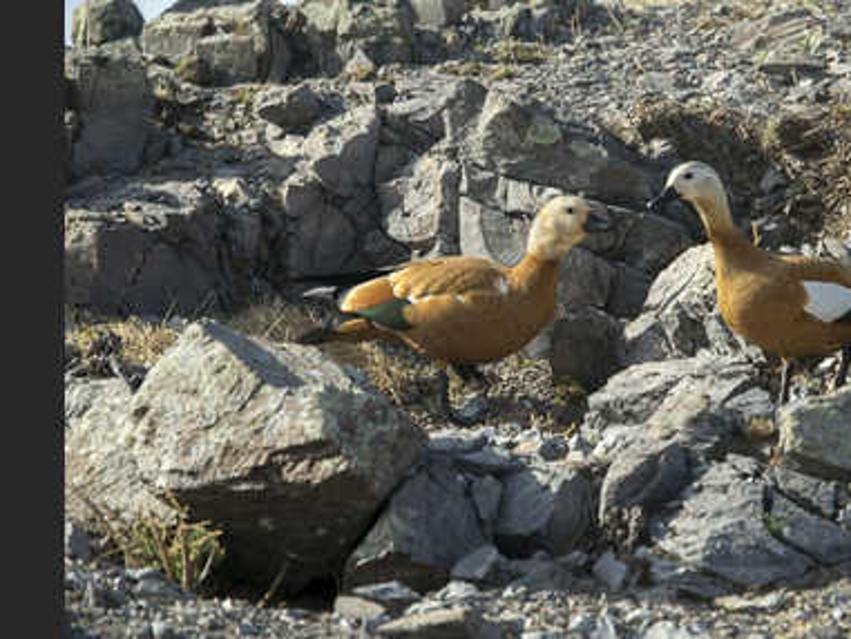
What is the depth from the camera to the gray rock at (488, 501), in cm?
1491.4
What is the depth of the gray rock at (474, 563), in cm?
1378.1
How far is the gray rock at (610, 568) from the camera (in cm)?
1381.2
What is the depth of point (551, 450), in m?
16.17
